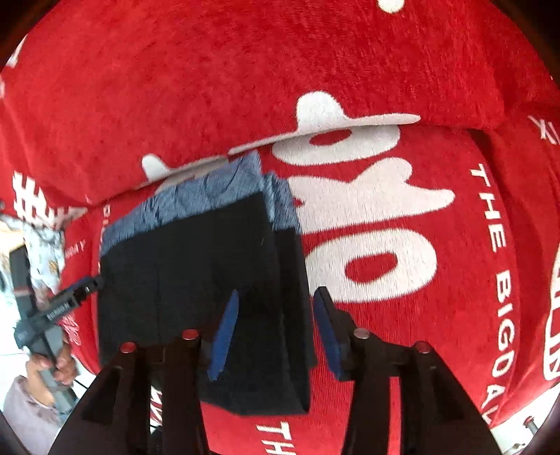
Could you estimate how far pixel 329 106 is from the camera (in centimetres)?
15.4

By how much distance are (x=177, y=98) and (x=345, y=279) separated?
0.732 ft

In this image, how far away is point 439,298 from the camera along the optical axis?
0.14 m

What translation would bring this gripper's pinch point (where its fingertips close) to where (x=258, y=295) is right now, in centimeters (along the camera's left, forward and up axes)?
(1.3, 1.1, -0.1)

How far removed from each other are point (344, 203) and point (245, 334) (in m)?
0.14

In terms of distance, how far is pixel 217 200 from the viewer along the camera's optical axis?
0.16 metres

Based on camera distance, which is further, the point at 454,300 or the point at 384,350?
the point at 454,300

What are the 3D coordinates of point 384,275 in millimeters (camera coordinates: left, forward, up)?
(-91, 165, -32)

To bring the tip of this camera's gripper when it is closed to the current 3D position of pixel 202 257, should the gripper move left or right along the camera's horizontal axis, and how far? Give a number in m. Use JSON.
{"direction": "left", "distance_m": 0.058}

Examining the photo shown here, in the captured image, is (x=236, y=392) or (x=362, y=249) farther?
(x=362, y=249)

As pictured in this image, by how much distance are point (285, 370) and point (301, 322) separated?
3.5 centimetres

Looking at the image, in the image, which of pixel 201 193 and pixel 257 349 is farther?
pixel 201 193

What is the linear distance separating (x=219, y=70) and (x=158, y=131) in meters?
0.10

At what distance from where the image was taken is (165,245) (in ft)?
0.58

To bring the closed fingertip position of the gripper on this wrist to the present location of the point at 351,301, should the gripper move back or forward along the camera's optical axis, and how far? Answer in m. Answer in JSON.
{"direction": "forward", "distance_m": 0.041}

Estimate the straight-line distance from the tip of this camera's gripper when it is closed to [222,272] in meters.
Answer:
0.05

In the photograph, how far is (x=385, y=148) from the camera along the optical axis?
0.602 feet

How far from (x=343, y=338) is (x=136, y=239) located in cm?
20.8

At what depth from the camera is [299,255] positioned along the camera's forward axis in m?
0.16

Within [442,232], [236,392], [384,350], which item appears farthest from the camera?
[442,232]

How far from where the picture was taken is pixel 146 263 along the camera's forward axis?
180 millimetres

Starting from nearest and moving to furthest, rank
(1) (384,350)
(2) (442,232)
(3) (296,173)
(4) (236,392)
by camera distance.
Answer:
1. (1) (384,350)
2. (4) (236,392)
3. (2) (442,232)
4. (3) (296,173)

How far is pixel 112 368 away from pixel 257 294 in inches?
4.01

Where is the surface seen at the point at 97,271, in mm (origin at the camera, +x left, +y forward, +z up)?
(382, 343, -70)

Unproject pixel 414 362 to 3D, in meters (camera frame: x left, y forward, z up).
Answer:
(-0.053, 0.060, -0.047)

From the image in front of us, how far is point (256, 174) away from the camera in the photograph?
150 mm

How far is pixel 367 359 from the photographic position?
0.207 ft
